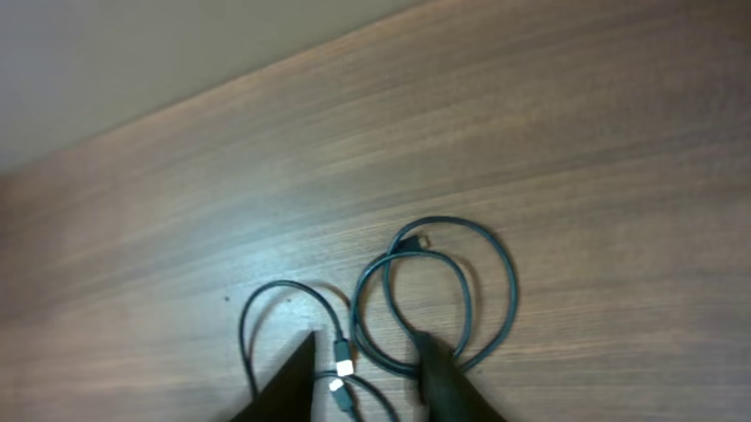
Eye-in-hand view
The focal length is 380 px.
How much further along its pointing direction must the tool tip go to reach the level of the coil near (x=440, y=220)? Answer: It's 0.252 m.
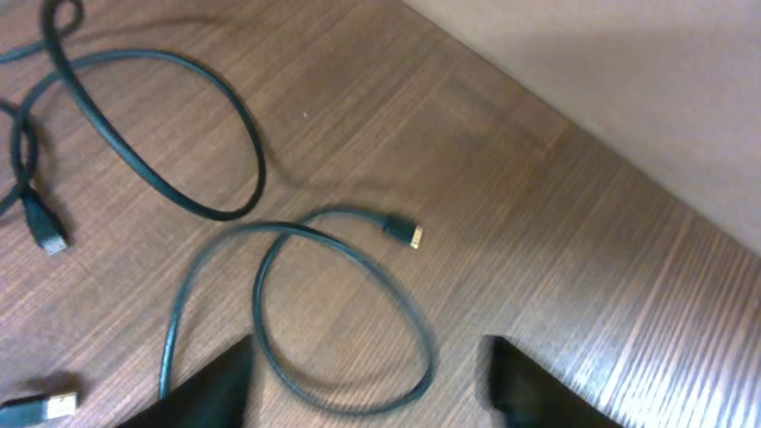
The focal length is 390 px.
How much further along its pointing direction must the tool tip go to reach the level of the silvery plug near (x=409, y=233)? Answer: It's 0.172 m.
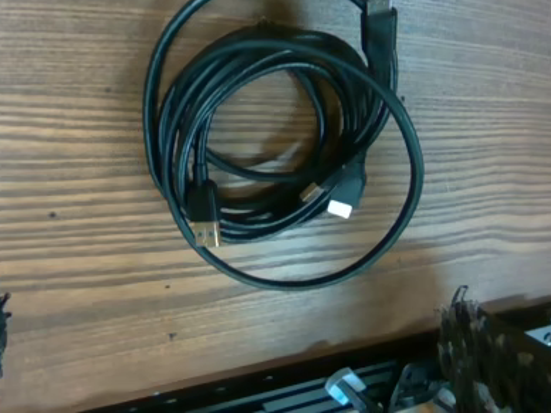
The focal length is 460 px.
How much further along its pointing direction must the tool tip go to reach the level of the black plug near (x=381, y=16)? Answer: It's 0.140 m.
